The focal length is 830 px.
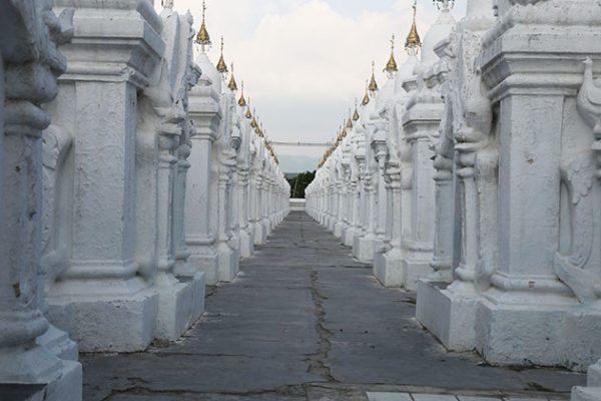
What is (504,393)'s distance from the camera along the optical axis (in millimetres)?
4738

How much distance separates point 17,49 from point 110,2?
2.60 metres

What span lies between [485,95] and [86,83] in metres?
2.91

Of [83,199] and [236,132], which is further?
[236,132]

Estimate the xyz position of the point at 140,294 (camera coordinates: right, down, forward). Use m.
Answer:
(-1.13, 0.66, 5.84)

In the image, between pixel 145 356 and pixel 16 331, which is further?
pixel 145 356

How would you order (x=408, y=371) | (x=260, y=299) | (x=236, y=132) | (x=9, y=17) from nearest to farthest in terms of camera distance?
1. (x=9, y=17)
2. (x=408, y=371)
3. (x=260, y=299)
4. (x=236, y=132)

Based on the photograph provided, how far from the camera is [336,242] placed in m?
21.4

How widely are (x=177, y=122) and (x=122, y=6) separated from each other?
3.48 feet

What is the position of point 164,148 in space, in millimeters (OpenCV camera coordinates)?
(-1067, -406, 6496)

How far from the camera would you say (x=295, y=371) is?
5238 millimetres

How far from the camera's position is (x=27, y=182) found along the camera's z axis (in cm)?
348

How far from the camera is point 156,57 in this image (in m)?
6.23

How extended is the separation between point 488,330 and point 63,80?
3368 millimetres

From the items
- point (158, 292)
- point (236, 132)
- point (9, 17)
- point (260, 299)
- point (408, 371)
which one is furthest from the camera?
point (236, 132)

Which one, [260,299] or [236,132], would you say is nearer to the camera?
[260,299]

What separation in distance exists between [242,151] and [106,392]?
10719mm

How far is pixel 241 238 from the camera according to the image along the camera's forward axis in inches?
594

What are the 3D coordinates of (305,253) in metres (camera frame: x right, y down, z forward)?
(0.09, 1.07, 16.81)

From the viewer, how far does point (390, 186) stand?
1103cm

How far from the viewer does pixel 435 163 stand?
774cm

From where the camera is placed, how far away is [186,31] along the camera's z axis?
708 centimetres

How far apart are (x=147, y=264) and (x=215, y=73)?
7.23m
